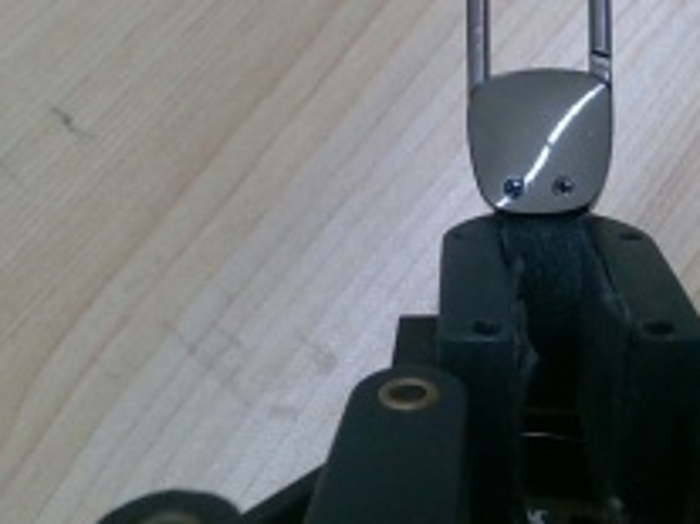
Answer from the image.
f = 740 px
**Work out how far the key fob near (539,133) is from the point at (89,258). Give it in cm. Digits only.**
14.6

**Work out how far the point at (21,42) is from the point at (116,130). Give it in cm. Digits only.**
4.2

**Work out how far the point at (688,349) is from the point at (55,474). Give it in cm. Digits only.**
17.3

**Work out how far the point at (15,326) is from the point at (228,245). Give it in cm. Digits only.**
6.1

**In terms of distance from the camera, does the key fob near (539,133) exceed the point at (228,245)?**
Nope.

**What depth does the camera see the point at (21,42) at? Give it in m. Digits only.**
0.226

